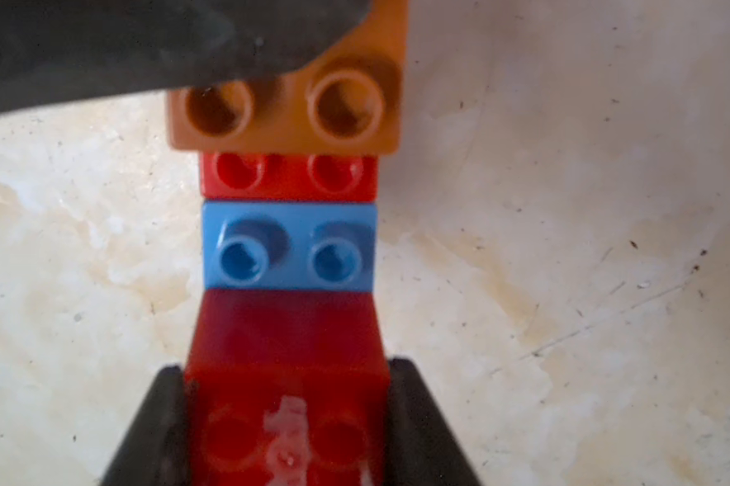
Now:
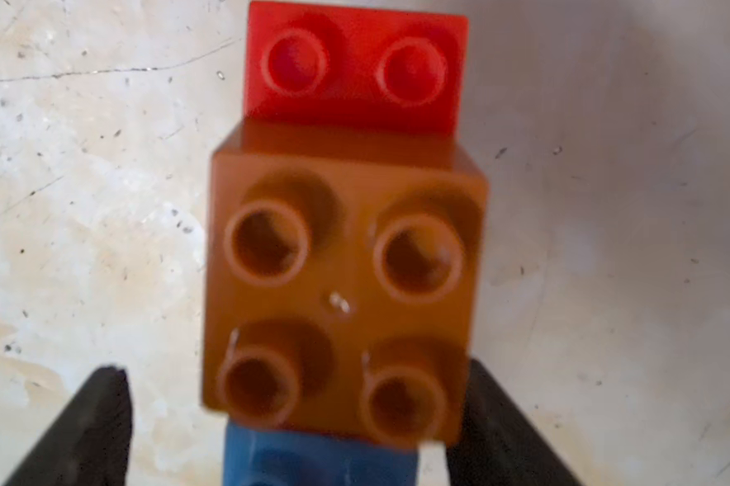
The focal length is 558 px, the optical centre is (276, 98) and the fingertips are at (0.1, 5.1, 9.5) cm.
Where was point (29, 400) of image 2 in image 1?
out of view
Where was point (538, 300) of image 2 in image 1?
[473, 132]
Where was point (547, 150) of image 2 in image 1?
out of view
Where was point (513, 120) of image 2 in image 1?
out of view
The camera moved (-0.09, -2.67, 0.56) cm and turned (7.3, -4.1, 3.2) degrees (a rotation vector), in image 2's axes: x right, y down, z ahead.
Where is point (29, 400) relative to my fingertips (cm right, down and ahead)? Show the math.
Match in image 1: out of view, so can't triangulate
Depth by eye ~ 18.3 cm
Right of the camera ~ -8.2 cm
Down from the camera ~ 9.3 cm
From the fingertips = (right, down, depth) - fingertips = (-8.2, 9.3, 18.3) - (0.1, 5.1, 9.5) = (-8.3, 4.2, 8.8) cm
Between the fingers? no
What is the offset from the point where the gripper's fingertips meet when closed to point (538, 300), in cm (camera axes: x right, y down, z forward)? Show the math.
Match in image 1: (473, 132)
Lens distortion: small, but non-square pixels can throw off triangulation
Depth by eye ~ 16.1 cm
Right of the camera ~ 7.5 cm
Down from the camera ~ 5.5 cm
From the fingertips = (right, down, depth) - fingertips = (7.5, 5.5, 16.1) - (0.1, 5.1, 9.5) = (7.4, 0.4, 6.6) cm
Between the fingers? no
